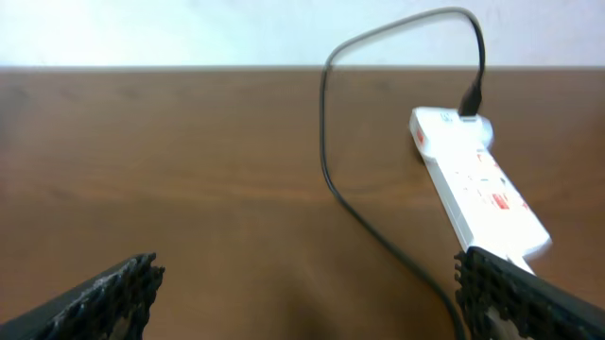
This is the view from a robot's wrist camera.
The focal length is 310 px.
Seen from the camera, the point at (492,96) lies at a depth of 17.8in.
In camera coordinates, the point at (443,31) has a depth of 20.9in.
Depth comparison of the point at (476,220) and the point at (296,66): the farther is the point at (296,66).
